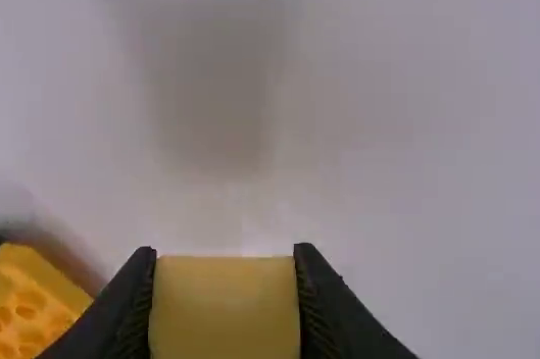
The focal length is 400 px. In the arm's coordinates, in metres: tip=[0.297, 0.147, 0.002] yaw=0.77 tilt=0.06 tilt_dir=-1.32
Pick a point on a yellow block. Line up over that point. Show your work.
Yellow block: at (226, 312)
Where the gripper would land: (229, 268)
Offset right in the picture ≈ 0.000 m
Offset up in the picture ≈ 0.001 m
Picture right, in the arm's axes = (cos(yaw), sin(yaw)) = (cos(0.77), sin(0.77)) = (0.718, 0.696)
Picture up, in the arm's axes = (-sin(yaw), cos(yaw)) = (-0.696, 0.718)
Move = offset right × picture right + offset up × picture up = 0.000 × (0.718, 0.696) + 0.001 × (-0.696, 0.718) = (-0.001, 0.001) m
New position = tip + move = (0.297, 0.147) + (-0.001, 0.001) = (0.296, 0.148) m
Length of the move = √((-0.001)² + 0.001²) = 0.001 m
Lined up already (within 0.02 m)? 0.001 < 0.02, so yes
